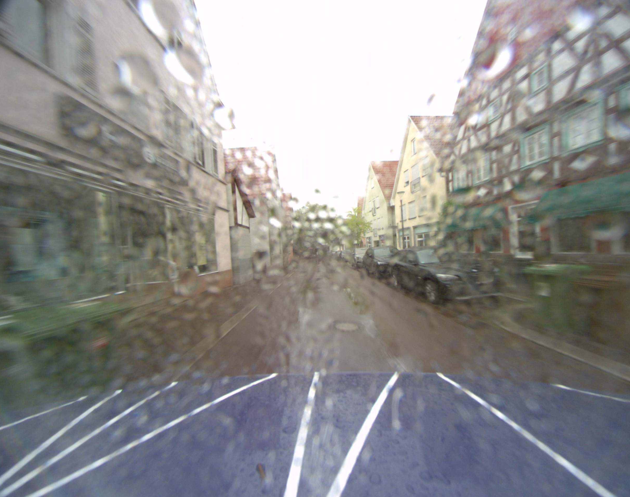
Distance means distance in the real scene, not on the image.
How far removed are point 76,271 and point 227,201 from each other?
6767 mm

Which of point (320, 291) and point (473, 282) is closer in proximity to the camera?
point (473, 282)

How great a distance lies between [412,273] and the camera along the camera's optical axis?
733 centimetres

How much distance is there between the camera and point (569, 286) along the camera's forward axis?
11.4 feet

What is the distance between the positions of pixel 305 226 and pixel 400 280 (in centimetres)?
4248

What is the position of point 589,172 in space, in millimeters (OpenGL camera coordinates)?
(8623, 2390, -7414)

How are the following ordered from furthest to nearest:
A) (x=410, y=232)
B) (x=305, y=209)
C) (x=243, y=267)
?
(x=305, y=209), (x=410, y=232), (x=243, y=267)

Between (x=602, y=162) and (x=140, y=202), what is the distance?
1298cm

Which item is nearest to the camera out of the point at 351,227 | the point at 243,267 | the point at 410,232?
the point at 243,267

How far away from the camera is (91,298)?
15.9 ft

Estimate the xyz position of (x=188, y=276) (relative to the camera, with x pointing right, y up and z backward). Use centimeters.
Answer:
(-431, -98, -816)

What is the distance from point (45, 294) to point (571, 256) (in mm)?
14299

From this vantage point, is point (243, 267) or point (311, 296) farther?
point (243, 267)

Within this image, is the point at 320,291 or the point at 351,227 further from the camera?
the point at 351,227

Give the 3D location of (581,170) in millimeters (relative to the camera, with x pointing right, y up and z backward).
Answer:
(8620, 2527, -7628)

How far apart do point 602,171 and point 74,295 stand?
13877mm

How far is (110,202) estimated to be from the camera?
5152mm

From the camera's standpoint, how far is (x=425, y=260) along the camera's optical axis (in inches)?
354

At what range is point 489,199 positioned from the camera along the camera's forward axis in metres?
11.2

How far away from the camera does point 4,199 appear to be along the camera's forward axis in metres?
5.64

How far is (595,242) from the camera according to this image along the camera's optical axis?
739cm

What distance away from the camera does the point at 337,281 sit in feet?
38.6

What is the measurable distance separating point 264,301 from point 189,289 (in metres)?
2.35
